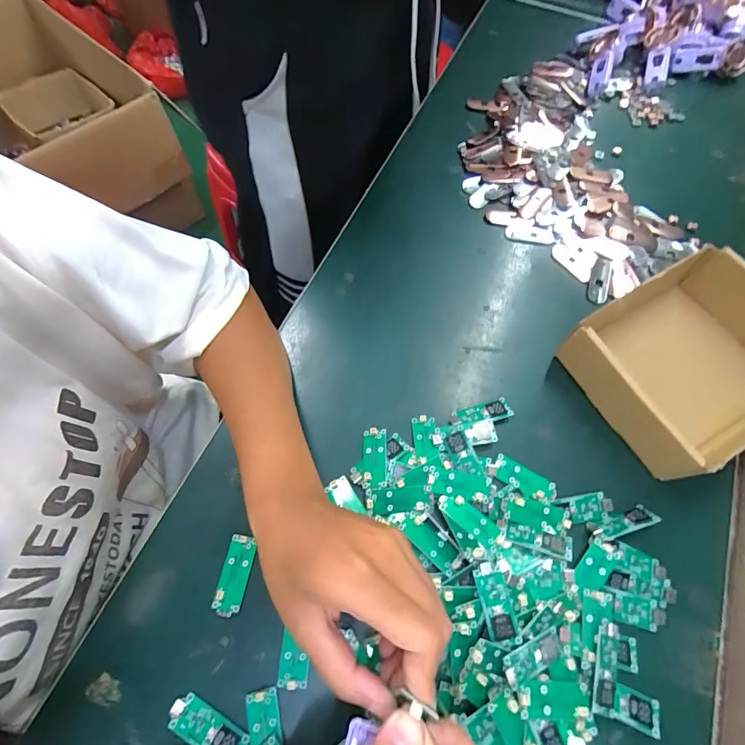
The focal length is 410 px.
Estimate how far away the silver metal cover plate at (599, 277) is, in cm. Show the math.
Edges: (603, 257), (595, 305)
Real size ≈ 4.8 cm
Size in the image = √((603 − 595)² + (305 − 257)²) = 49 px
Depth = focal length × real size / size in the image = 410 × 4.8 / 49 = 40.2 cm
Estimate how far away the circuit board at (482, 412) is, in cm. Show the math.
Edges: (453, 423), (509, 407)
Real size ≈ 4.9 cm
Size in the image = √((509 − 453)² + (423 − 407)²) = 58 px
Depth = focal length × real size / size in the image = 410 × 4.9 / 58 = 34.6 cm
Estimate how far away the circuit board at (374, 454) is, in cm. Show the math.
Edges: (373, 427), (375, 488)
Real size ≈ 4.8 cm
Size in the image = √((375 − 373)² + (488 − 427)²) = 61 px
Depth = focal length × real size / size in the image = 410 × 4.8 / 61 = 32.3 cm
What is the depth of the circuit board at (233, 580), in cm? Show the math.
Edges: (247, 536), (223, 617)
Real size ≈ 6.1 cm
Size in the image = √((247 − 223)² + (617 − 536)²) = 84 px
Depth = focal length × real size / size in the image = 410 × 6.1 / 84 = 29.8 cm
